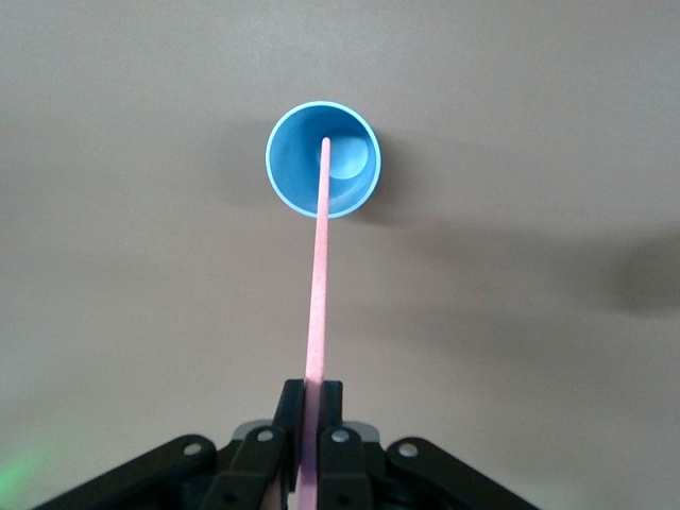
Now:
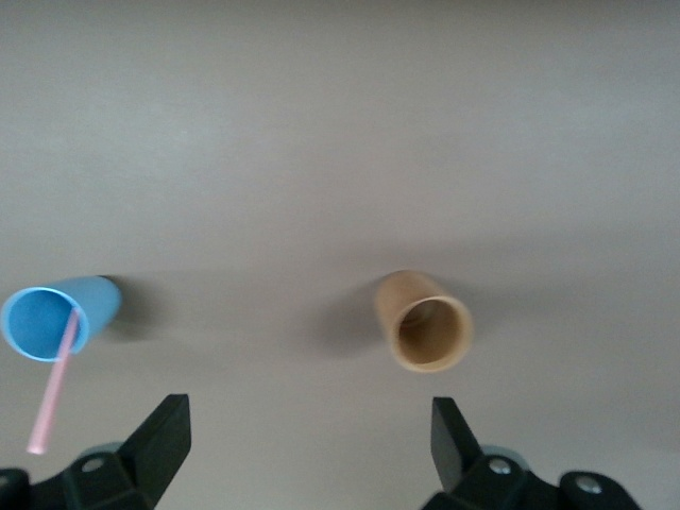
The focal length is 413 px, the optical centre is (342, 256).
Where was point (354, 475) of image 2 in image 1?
[584, 461]
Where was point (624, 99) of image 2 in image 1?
out of view
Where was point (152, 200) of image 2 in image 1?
[459, 24]
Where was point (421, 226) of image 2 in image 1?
out of view
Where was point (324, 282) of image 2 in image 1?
[660, 201]
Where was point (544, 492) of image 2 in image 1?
on the gripper
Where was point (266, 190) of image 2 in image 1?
[634, 41]
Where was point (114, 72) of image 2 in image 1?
out of view
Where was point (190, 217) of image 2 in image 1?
[505, 61]
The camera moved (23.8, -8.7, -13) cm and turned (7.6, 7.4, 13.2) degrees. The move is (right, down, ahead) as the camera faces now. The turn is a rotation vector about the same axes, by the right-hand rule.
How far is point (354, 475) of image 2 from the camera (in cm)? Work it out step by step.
In image 1: (584, 461)
Lens distortion: small
Without the rotation = (584, 461) rotated by (-7.6, -7.4, -13.2) degrees = (576, 459)
Shift in x = 576 - 354 = 222 px
Pixels from centre = 576 - 342 = 234 px
Depth = (focal length * move right - pixels from centre * move ahead) / shift = (413 * 23.8 - 234 * (-13)) / 222 = (9829.4 - (-3042)) / 222 = 12871.4 / 222 = 58.0 cm
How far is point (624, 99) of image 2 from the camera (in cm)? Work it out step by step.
In image 1: out of view, so can't triangulate
Estimated depth ≈ 50.5 cm
